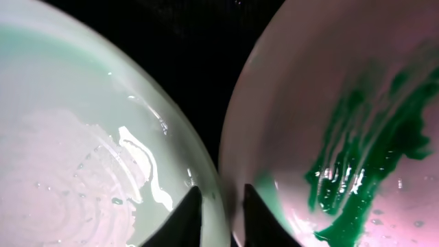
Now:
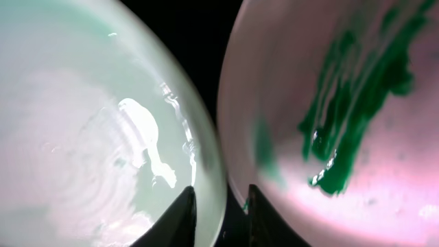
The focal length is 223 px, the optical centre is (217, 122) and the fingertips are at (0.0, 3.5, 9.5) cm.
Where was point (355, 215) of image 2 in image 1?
out of view
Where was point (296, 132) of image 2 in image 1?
[302, 181]
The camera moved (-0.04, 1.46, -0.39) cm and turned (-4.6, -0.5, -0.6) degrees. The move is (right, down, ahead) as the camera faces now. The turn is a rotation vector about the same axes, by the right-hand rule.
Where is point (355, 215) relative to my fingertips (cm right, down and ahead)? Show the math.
In image 1: out of view, so can't triangulate
Depth by eye ≈ 10.8 cm
Right of the camera ≈ 6.8 cm
Down from the camera ≈ 4.6 cm
Offset = (right, down, depth) − fingertips = (6.8, 4.6, 10.8) − (0.0, 3.5, 9.5) = (6.8, 1.1, 1.3) cm
Would the fingertips close on that exact spot? no
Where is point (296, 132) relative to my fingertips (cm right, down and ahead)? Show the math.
In image 1: (302, 181)
Lens distortion: small
Without the rotation = (302, 181) rotated by (4.6, 0.5, 0.6) degrees = (302, 163)
Parallax in y = 163 − 132 = 31 px
Pixels from centre = 163 − 122 = 41 px
Depth = (focal length × move down − pixels from centre × move ahead) / parallax = (223 × 1.46 − 41 × (-0.39)) / 31 = (325.58 − (-15.99)) / 31 = 341.57 / 31 = 11.0 cm
Right of the camera = (x − centre x) × depth / focal length = (296 − 217) × 11.0 / 223 = 3.9 cm
Down from the camera = (y − centre y) × depth / focal length = (132 − 122) × 11.0 / 223 = 0.5 cm
Offset = (right, down, depth) − fingertips = (3.9, 0.5, 11.0) − (0.0, 3.5, 9.5) = (3.9, -3.0, 1.5) cm
Would the fingertips close on that exact spot? no
